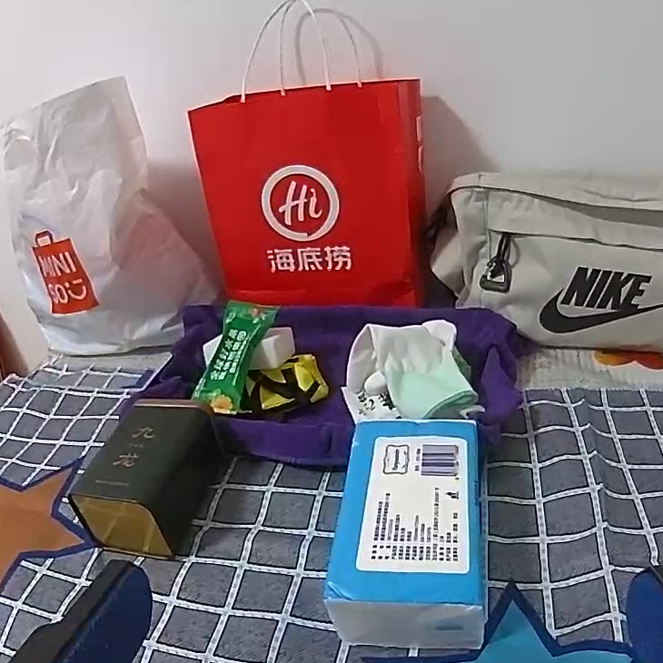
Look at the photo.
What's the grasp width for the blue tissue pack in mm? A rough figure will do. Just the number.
87
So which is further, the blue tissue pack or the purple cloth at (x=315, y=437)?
purple cloth
